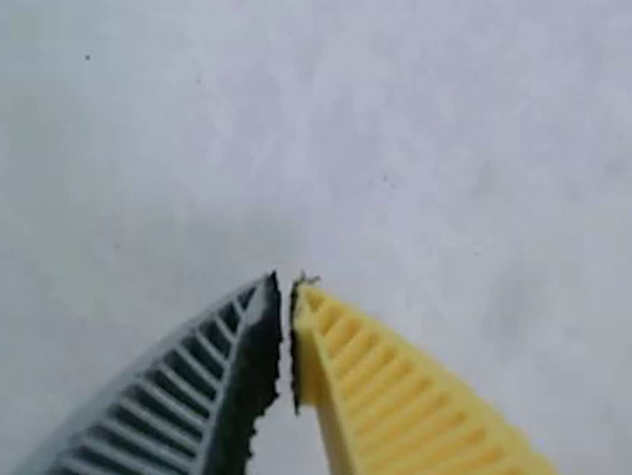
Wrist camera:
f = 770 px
From where the camera is, is pixel (x=184, y=364) the more distant one compared to pixel (x=177, y=155)? Return a boolean.
Answer:
False
Pixel (x=473, y=162) is how far from pixel (x=476, y=174)?
Answer:
0.003 m
Quick check: how far is pixel (x=393, y=102) from pixel (x=264, y=292)?
Answer:
0.058 m
Pixel (x=473, y=162) — depth?
Answer:
0.157 m
what is distance between pixel (x=177, y=155) and pixel (x=166, y=146)
Answer:
0.003 m
what is distance of pixel (x=393, y=102) to the camera
Answer:
0.164 m
If I'm looking through this camera, how far away is pixel (x=166, y=146)?
Answer:
0.173 m
Please report the distance between the lens and pixel (x=264, y=292).
Answer:
0.128 m
